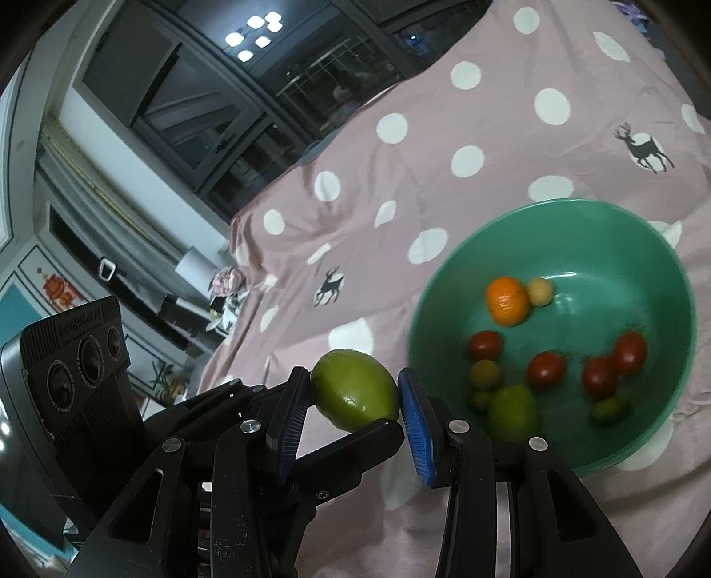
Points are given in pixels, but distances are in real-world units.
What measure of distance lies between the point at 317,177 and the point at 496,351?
0.546 m

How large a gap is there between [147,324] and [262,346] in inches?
93.21

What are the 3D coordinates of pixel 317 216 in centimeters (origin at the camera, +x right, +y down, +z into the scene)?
(-8.7, -21.1, 63.5)

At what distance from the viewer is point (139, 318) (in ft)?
6.640

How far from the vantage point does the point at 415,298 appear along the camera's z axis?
29.0cm

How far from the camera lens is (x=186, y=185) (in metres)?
1.229

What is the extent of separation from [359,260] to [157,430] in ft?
1.412

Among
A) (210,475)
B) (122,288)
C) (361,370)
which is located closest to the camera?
(210,475)

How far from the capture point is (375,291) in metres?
0.402

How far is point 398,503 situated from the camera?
0.518 feet

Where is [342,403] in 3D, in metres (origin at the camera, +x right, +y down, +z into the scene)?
(-0.004, 0.041, 0.107)

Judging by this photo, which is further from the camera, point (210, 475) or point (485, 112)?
point (485, 112)

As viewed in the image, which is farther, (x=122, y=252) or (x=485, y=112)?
(x=122, y=252)

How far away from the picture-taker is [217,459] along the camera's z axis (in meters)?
0.060

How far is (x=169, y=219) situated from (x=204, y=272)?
47.3 cm

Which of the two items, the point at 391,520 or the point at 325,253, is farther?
the point at 325,253

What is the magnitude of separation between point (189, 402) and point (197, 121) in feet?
4.868

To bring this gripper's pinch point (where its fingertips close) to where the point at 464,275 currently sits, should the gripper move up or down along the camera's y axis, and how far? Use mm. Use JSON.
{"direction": "up", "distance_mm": 61}

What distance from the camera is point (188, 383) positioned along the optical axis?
210.3 cm

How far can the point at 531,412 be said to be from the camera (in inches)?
5.61

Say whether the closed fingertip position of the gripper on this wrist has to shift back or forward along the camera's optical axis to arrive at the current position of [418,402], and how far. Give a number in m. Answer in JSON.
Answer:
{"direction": "back", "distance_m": 0.037}

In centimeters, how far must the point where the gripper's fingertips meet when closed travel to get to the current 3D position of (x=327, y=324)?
29.3

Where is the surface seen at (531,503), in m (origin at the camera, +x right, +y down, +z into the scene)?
(0.045, 0.050, 0.044)

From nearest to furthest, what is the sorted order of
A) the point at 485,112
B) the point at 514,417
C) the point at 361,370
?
the point at 361,370, the point at 514,417, the point at 485,112

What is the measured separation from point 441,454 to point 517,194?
1.221 ft

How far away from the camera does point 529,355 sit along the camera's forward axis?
0.191m

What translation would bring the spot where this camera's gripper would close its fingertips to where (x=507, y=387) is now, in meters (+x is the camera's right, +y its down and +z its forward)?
(0.107, 0.022, 0.035)
